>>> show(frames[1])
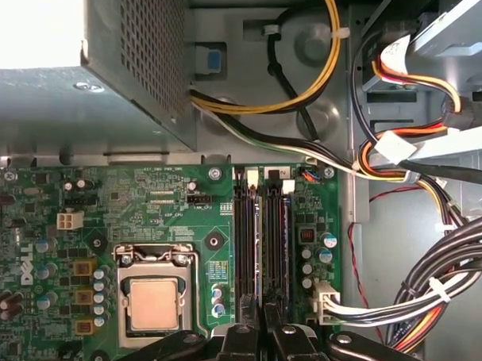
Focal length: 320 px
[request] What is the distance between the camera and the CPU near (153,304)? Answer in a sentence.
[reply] From where the picture was taken, the CPU near (153,304) is about 19.3 cm away.
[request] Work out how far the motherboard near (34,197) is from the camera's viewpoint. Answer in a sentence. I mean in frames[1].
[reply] Along the camera's viewing axis, the motherboard near (34,197) is 20.1 cm out.
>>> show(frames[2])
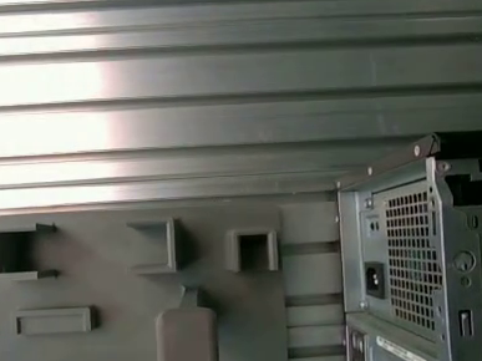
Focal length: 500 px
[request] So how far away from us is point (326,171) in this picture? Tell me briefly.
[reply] The camera's distance to point (326,171) comes out to 39.1 cm.
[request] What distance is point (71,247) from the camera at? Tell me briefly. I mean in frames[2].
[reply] The distance from the camera to point (71,247) is 36.4 cm.
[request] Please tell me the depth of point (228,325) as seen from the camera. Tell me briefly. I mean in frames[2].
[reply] By my estimate, point (228,325) is 36.4 cm from the camera.
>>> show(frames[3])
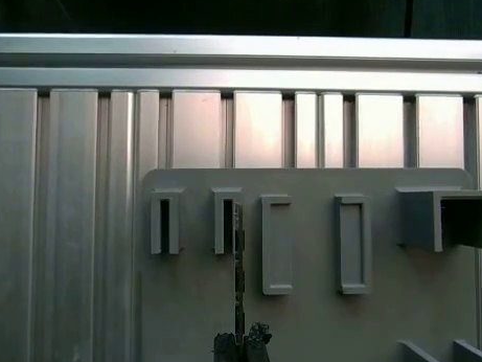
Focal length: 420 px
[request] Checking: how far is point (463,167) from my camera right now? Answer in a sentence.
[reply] In this image, the depth of point (463,167) is roughly 27.9 cm.
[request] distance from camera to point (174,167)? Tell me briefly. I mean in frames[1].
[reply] Looking through the camera, point (174,167) is about 20.2 cm away.
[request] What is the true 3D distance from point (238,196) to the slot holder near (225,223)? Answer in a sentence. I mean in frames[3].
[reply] Measured point to point, point (238,196) and the slot holder near (225,223) are 1.7 cm apart.
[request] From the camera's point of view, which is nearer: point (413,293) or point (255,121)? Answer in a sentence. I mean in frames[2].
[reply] Comparing point (413,293) with point (255,121), the nearer to the camera is point (413,293).
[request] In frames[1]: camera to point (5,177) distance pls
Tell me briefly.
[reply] The range from the camera to point (5,177) is 20.1 cm.
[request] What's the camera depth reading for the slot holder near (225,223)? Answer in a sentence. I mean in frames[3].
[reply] In camera coordinates, the slot holder near (225,223) has a depth of 24.3 cm.
